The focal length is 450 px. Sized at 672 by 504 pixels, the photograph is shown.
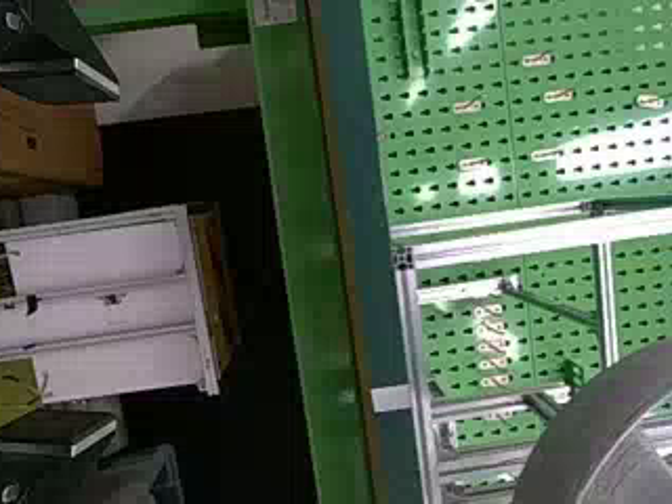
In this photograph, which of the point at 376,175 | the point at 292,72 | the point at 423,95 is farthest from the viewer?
the point at 423,95

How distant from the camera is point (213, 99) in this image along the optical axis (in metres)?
1.263

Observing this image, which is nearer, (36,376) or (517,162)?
(36,376)

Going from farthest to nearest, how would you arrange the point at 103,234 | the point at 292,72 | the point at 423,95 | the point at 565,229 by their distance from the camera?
the point at 423,95 → the point at 103,234 → the point at 292,72 → the point at 565,229

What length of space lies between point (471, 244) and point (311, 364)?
0.206 metres

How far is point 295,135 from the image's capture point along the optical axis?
0.454 metres

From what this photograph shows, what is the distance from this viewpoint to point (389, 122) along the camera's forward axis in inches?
47.22

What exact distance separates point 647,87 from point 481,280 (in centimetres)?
69.4

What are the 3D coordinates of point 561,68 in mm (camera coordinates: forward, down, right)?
(1215, -491, 602)

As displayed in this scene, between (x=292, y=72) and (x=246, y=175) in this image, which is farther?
(x=246, y=175)

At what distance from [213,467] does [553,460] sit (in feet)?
3.901

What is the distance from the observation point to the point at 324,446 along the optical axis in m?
0.480

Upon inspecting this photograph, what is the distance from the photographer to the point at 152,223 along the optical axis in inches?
32.39

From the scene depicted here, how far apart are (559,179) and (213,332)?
38.77 inches

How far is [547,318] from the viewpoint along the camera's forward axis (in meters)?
1.256

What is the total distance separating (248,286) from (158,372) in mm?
403

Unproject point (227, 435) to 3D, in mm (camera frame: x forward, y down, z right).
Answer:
(1246, 511, -301)

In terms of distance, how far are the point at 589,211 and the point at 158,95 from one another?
1106 millimetres

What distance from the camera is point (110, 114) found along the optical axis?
1.246m

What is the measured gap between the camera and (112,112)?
1.247 meters

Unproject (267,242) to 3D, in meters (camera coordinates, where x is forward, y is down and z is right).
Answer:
(1.216, -0.025, -0.184)

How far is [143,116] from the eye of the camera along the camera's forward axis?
1.253m
